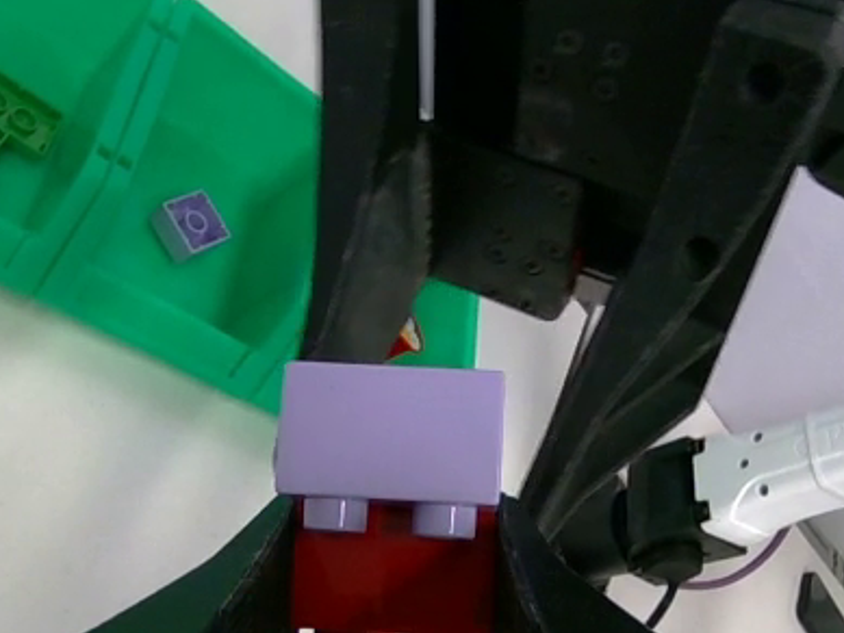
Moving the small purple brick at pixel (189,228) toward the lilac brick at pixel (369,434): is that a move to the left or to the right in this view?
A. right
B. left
A.
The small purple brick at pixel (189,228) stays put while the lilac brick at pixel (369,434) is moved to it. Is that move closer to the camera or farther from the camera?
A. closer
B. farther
B.
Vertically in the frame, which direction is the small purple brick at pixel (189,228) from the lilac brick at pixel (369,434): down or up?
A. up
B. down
A.
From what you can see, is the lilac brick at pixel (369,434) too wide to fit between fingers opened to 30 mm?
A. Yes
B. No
B.
